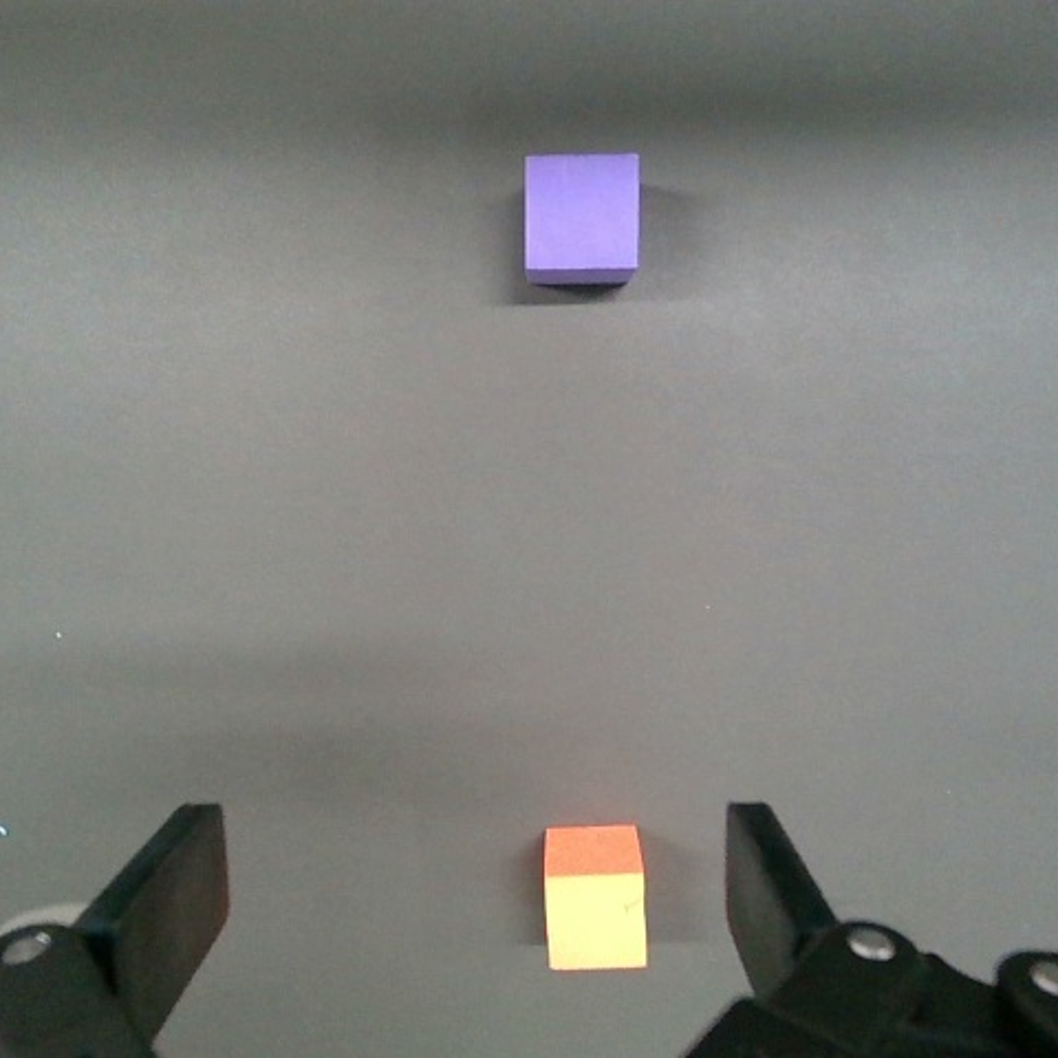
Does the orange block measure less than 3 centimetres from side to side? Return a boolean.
False

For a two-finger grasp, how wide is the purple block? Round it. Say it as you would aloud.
Six centimetres

